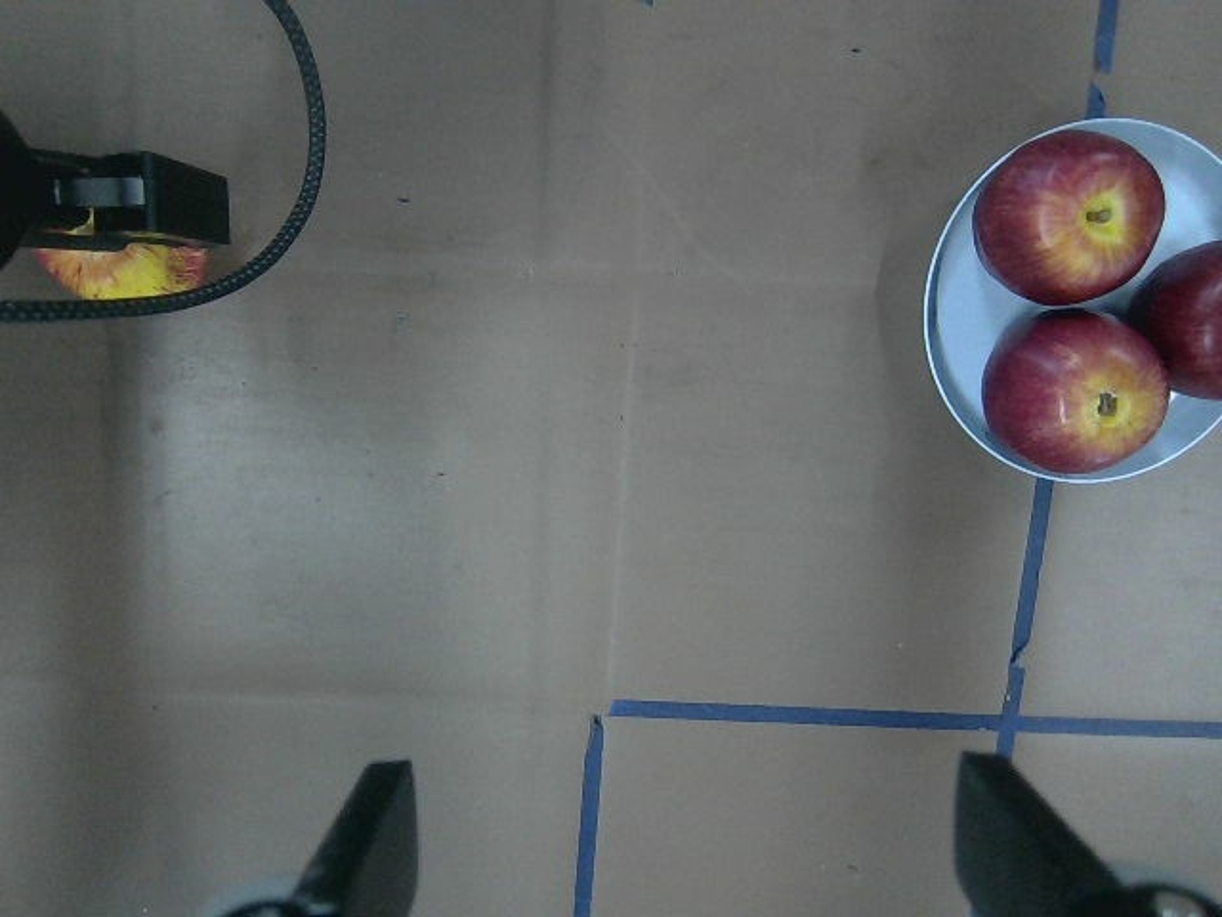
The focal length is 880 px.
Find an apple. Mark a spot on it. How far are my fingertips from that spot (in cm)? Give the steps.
Where the fingertips would meet: pixel (682, 784), depth ≈ 16.0 cm
Apple: pixel (1066, 218), depth ≈ 39.0 cm
Forward = object depth - fingertip depth = 39.0 - 16.0 = 23.0 cm
Right of the fingertips ≈ 18.6 cm
Down from the fingertips ≈ -16.4 cm
Distance = sqrt(forward^2 + right^2 + down^2) = sqrt(23.0^2 + 18.6^2 + (-16.4)^2) = 33.8 cm
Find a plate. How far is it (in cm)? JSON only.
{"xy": [969, 306], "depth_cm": 45.9}
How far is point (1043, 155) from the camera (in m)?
0.395
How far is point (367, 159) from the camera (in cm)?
43.9
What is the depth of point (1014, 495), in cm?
48.3
